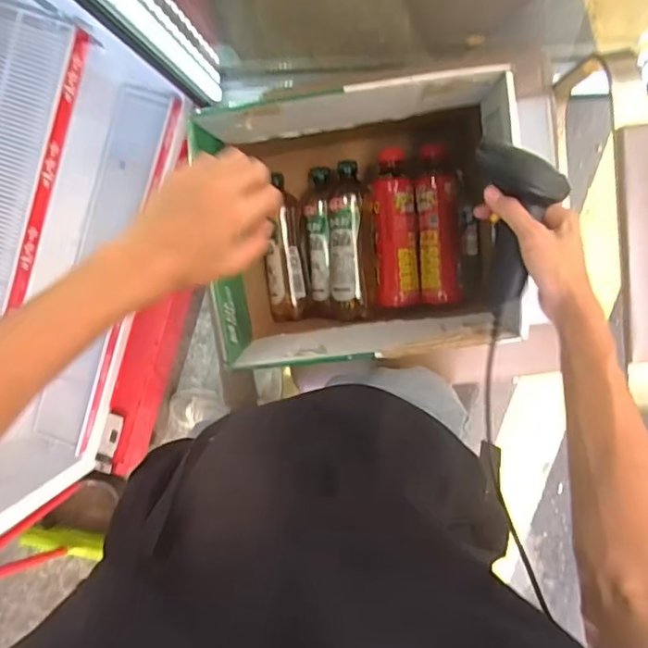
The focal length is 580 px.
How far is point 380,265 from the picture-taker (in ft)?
2.866

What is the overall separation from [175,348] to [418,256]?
795 mm

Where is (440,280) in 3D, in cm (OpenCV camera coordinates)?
(17.2, -6.4, 85.7)

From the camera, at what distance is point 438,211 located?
33.39 inches

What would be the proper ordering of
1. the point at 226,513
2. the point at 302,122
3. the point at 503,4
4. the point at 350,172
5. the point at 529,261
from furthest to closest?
the point at 503,4
the point at 350,172
the point at 302,122
the point at 529,261
the point at 226,513

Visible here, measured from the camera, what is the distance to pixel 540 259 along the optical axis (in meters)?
0.526

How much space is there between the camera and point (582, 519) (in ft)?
1.432

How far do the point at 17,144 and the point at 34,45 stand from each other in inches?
5.95

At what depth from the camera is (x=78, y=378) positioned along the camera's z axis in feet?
4.486

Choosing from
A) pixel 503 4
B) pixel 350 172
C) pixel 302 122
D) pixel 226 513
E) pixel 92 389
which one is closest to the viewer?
pixel 226 513

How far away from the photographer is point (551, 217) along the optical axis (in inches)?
21.77

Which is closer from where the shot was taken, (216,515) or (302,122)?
(216,515)

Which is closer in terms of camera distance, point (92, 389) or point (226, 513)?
point (226, 513)

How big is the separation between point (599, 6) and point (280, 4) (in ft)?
2.649

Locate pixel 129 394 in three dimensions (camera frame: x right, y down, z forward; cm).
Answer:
(-45.2, 16.4, 134.3)

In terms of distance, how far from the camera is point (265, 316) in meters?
0.927

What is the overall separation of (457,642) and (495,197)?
1.308 feet

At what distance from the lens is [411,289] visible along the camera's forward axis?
2.857 ft

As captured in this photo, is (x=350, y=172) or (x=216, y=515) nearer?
(x=216, y=515)

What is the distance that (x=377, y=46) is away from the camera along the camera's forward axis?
1.447m

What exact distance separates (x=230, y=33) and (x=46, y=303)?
1286 millimetres

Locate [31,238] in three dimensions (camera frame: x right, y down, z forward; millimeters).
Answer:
(-437, -128, 863)

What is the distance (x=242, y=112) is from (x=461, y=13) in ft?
3.575
